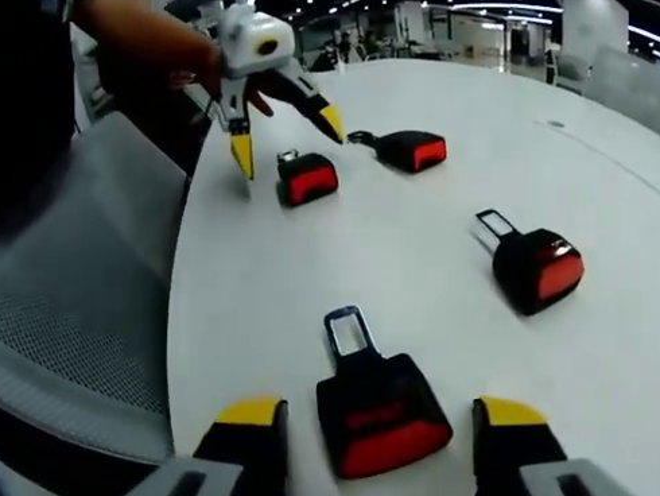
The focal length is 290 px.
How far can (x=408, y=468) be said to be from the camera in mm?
94

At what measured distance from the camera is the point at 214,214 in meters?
0.303

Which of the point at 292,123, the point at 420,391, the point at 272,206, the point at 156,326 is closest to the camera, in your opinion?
the point at 420,391

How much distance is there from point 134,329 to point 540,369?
28.6 cm

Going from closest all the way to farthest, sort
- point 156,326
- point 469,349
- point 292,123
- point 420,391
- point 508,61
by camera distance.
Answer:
point 420,391 < point 469,349 < point 156,326 < point 292,123 < point 508,61

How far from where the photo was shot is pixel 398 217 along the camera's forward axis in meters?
0.225

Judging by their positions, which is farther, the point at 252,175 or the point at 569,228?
the point at 252,175

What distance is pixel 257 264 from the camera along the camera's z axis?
220mm

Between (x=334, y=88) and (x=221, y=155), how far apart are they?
0.487m

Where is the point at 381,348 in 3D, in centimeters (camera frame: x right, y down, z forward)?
(2.7, 5.4, 14.5)

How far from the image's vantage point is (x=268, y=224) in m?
0.259

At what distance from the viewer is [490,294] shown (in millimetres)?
152

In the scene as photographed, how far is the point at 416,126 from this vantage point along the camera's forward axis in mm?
390

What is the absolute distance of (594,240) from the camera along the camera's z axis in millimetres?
159

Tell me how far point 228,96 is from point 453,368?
0.325m

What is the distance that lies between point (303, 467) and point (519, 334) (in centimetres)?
13.4

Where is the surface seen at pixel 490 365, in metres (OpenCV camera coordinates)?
(0.082, 0.060, 0.120)

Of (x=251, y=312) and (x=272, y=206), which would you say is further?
(x=272, y=206)

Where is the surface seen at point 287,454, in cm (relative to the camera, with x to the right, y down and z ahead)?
(-2.4, 9.7, 10.8)

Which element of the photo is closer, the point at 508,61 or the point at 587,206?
the point at 587,206

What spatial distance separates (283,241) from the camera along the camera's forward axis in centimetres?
23.3

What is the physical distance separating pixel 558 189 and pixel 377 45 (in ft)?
19.289

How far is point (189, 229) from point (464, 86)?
2.393 ft
